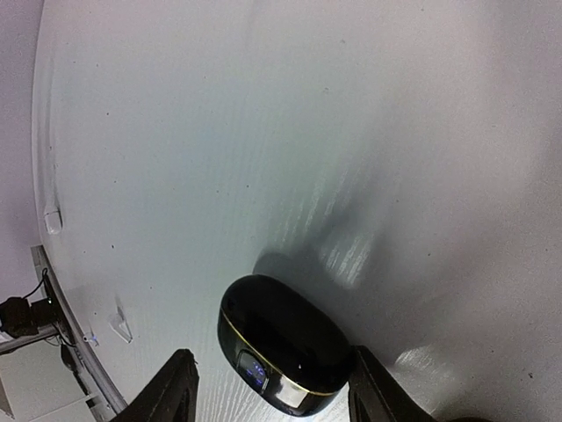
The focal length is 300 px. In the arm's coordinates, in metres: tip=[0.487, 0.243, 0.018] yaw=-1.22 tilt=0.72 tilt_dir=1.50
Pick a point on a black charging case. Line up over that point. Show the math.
Black charging case: at (285, 343)
Where the gripper would land: (273, 365)
Gap right in the image ≈ 0.006 m
Gap up in the image ≈ 0.014 m
Image right, in the arm's axes = (cos(yaw), sin(yaw)) = (cos(-1.22), sin(-1.22)) = (0.344, -0.939)
Image up, in the arm's axes = (-sin(yaw), cos(yaw)) = (0.939, 0.344)
Move = gap right × image right + gap up × image up = 0.006 × (0.344, -0.939) + 0.014 × (0.939, 0.344) = (0.015, -0.001) m
New position = tip + move = (0.487, 0.243) + (0.015, -0.001) = (0.502, 0.242) m
Length of the move = √(0.015² + (-0.001)²) = 0.015 m
Lined up already (within 0.02 m)? 0.015 < 0.02, so yes
